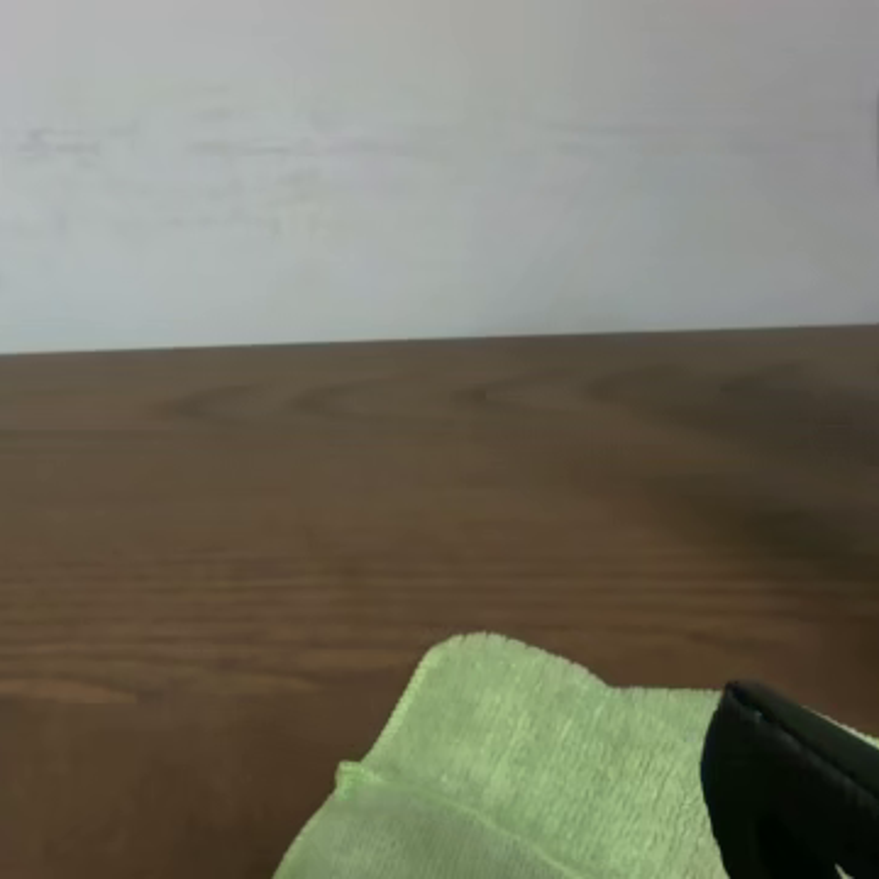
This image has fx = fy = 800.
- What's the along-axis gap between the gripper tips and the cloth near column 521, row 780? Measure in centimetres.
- 13.1 cm.
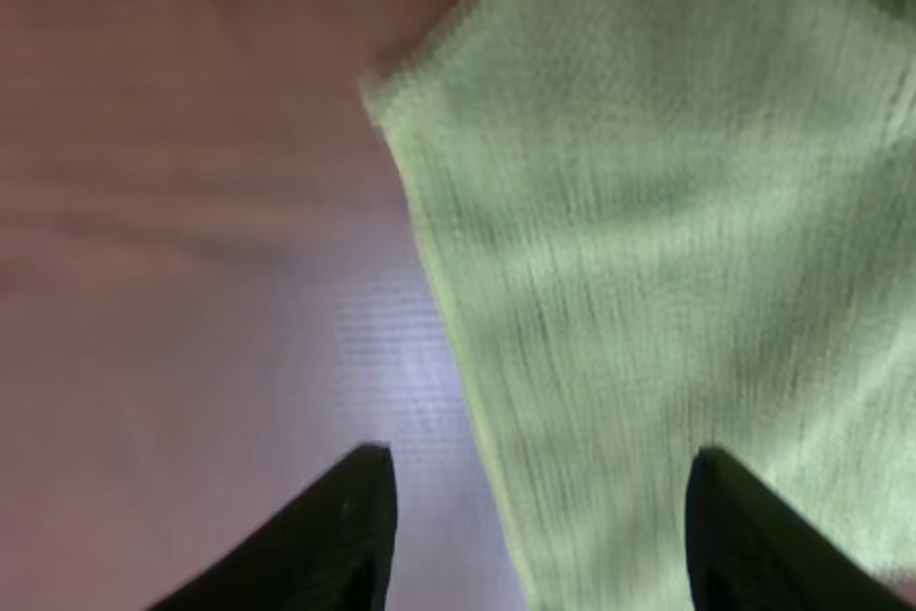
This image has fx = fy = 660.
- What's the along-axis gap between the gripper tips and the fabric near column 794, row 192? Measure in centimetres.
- 9.8 cm.
